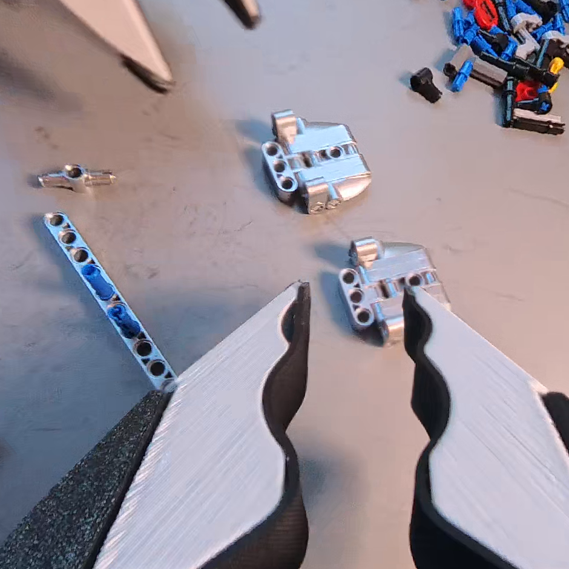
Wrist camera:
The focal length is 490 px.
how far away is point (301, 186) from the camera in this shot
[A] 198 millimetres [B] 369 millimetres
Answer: A
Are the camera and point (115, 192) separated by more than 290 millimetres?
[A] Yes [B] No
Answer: B
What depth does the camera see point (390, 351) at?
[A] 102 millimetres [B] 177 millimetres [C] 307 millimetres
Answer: B
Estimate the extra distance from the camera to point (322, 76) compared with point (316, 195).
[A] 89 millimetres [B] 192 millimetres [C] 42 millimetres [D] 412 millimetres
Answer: C
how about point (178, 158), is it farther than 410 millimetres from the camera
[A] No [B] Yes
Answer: A
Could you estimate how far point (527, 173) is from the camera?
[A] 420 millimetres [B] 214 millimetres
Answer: B
